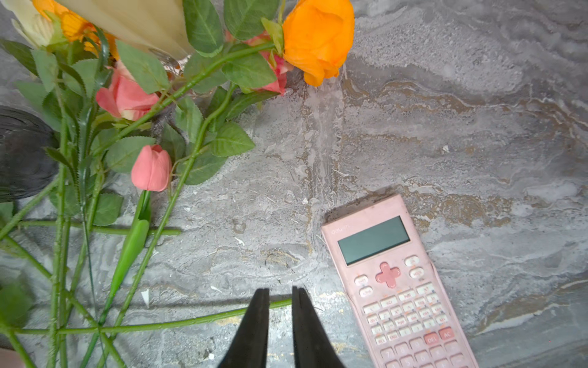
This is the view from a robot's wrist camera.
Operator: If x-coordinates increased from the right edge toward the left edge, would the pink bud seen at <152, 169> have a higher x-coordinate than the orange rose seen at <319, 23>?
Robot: yes
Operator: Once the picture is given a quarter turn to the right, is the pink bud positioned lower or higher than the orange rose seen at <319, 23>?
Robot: higher
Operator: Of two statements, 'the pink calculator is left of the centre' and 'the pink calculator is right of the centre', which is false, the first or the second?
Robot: the first
